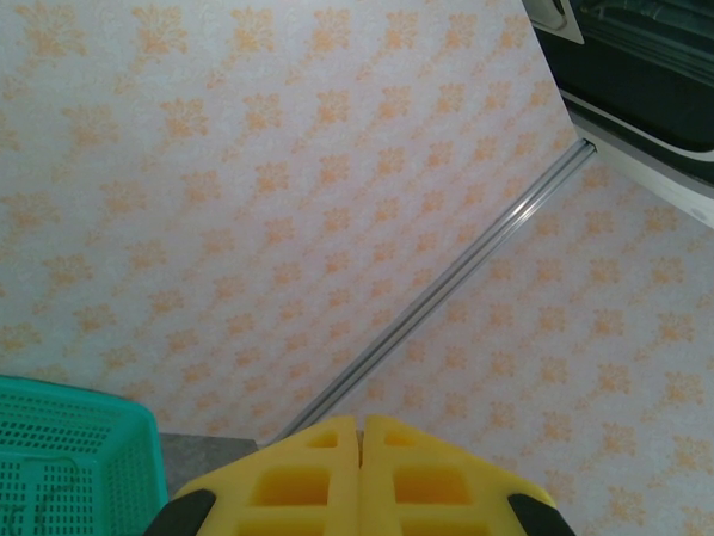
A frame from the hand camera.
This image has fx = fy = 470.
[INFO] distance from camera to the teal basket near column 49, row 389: 64.9 cm.
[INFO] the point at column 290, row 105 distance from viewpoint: 58.3 cm.
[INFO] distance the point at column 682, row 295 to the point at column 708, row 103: 203.8 cm.
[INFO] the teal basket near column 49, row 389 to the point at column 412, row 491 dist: 73.7 cm.
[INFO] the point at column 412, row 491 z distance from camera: 7.3 cm.
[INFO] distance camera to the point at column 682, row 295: 75.6 cm.
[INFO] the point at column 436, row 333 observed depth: 98.2 cm.
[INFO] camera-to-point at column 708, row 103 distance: 222.3 cm.
